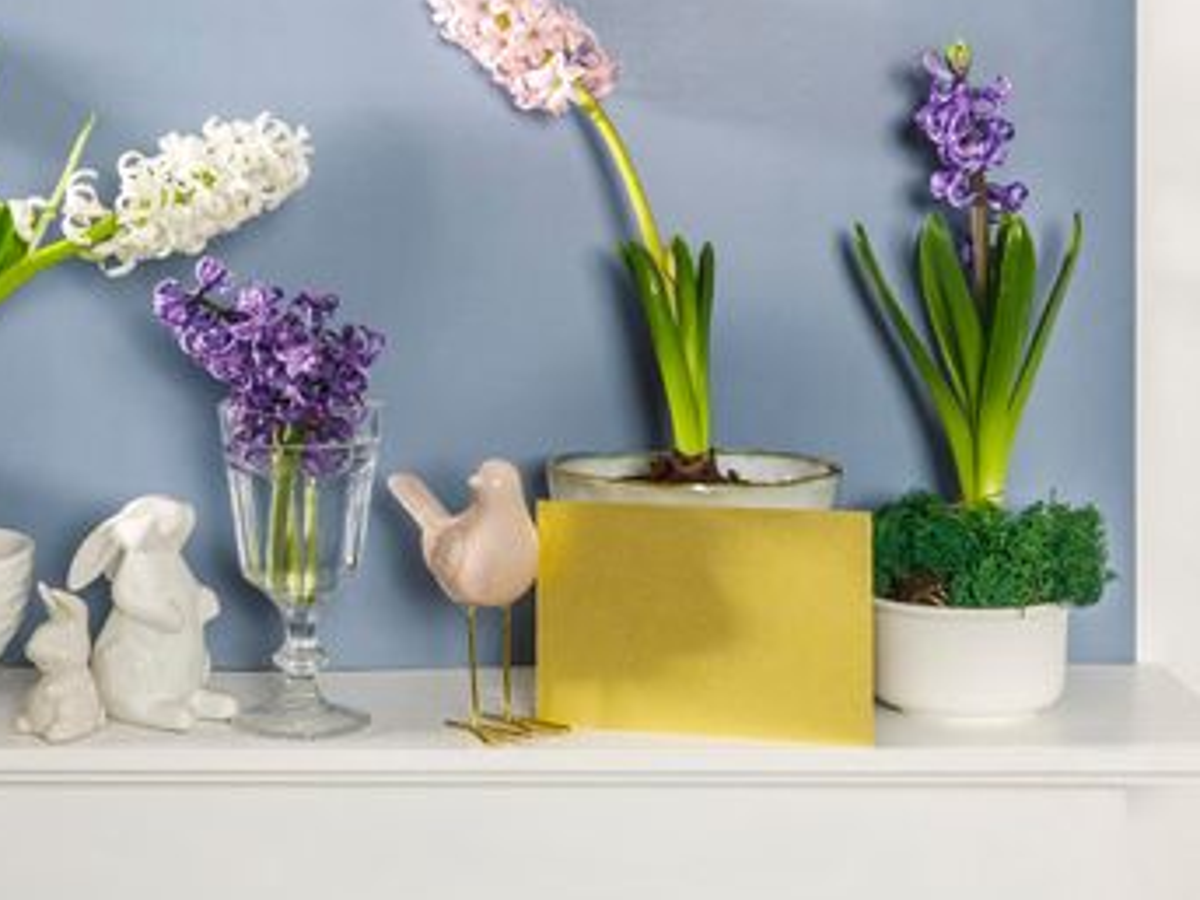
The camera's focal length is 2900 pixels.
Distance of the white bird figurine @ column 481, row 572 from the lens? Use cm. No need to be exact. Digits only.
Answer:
139
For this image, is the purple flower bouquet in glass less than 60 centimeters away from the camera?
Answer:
No.
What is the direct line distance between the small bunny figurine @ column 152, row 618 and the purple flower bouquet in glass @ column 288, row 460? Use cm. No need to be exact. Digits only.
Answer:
10
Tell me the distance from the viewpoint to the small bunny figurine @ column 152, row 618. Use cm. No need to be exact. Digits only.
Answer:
141
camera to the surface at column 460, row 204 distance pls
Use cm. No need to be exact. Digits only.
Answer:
151
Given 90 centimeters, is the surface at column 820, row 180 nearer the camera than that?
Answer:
No.
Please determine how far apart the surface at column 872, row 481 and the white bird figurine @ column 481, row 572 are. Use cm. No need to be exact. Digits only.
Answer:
25
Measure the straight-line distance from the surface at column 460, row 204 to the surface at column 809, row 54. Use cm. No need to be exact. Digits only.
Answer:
20
